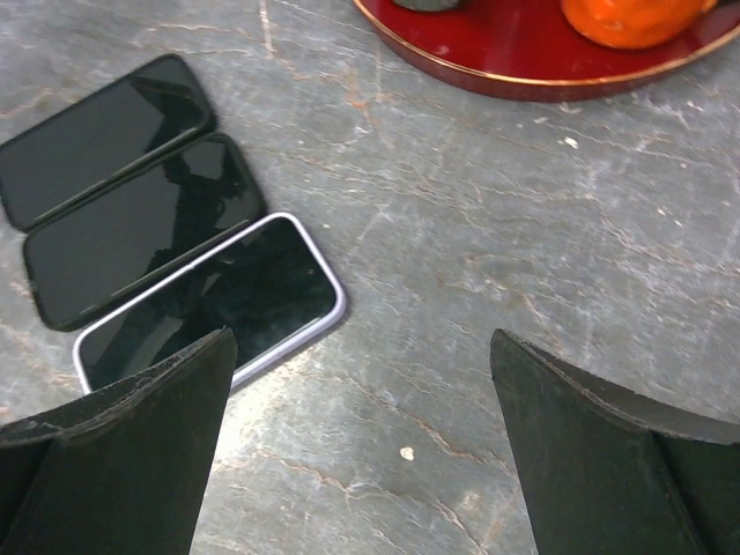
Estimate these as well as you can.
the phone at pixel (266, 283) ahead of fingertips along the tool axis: 8 centimeters
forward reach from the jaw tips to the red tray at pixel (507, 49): 22 centimeters
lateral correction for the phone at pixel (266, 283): left 5 centimeters
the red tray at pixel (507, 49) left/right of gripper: right
